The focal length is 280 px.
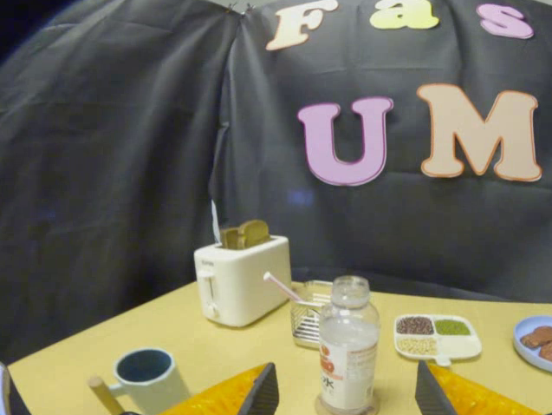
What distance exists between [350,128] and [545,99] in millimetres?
597

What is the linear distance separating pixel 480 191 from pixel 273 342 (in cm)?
64.3

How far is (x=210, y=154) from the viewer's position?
1102 millimetres

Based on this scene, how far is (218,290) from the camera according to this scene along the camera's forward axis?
50.8cm

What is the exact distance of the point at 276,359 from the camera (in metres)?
0.392

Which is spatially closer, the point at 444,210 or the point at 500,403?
the point at 500,403

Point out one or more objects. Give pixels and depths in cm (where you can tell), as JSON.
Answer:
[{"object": "cup", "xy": [146, 376]}, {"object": "wire basket", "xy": [309, 324]}, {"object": "toaster", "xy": [243, 279], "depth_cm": 51.3}, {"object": "bottle", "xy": [348, 347], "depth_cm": 22.0}]

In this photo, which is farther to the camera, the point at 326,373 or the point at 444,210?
the point at 444,210

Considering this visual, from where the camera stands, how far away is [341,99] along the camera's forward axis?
2.687 ft

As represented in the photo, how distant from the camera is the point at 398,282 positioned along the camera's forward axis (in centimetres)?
73.8

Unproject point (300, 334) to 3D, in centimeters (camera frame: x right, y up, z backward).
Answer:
(3.2, -23.9, -42.8)

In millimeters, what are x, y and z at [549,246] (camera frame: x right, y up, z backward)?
(685, -76, -470)

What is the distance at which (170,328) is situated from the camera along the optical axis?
0.525 meters

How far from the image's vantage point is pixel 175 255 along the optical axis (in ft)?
3.152

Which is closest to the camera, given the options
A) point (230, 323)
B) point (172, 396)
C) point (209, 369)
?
point (172, 396)

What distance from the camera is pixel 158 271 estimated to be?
0.899 m

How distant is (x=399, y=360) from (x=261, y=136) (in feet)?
2.947

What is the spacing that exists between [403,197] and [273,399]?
28.24 inches
